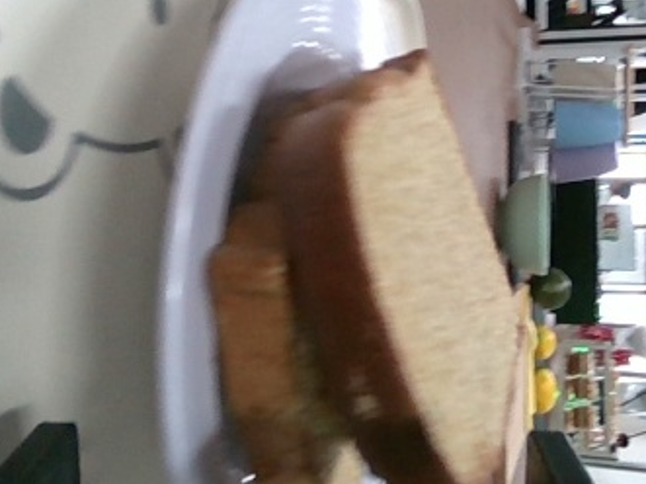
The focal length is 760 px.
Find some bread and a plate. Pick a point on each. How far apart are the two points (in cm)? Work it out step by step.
Bread: pixel (303, 457), depth ≈ 18.8 cm
Plate: pixel (303, 26), depth ≈ 22.7 cm
Offset in the image plane ≈ 11.5 cm
Depth offset = 22.7 - 18.8 = 3.9 cm
Straight-line distance = sqrt(offset in the image plane^2 + depth offset^2) = sqrt(11.5^2 + 3.9^2) = 12.1 cm
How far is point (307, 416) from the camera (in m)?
0.18
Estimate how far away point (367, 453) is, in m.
0.17
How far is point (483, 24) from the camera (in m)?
0.82
